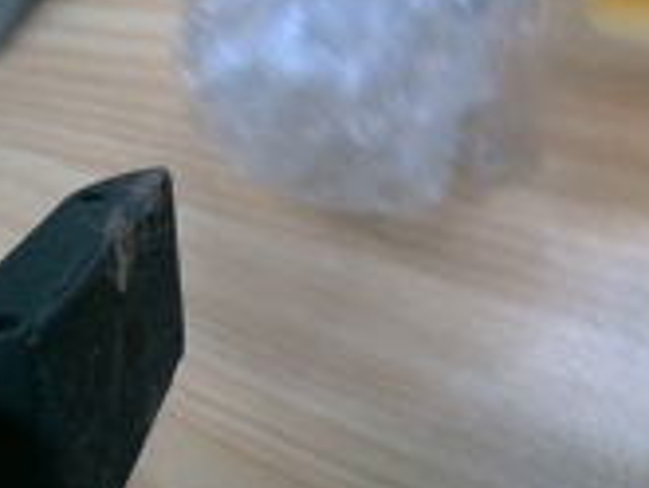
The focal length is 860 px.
**Taking depth into account, what's the distance between the point at (481, 230) and the point at (434, 289)? Measure in mm. Digits only.**
14

**What's the camera's distance to the point at (540, 53)? Measure in mm. Digits only.**
167

**How far apart are the point at (540, 53) and the point at (458, 312) in real space, point to point? Measure in mm. Digits only.**
60

**Give me the direct distance from the point at (591, 104) to the point at (273, 257). Measure in mm. Digits only.**
67

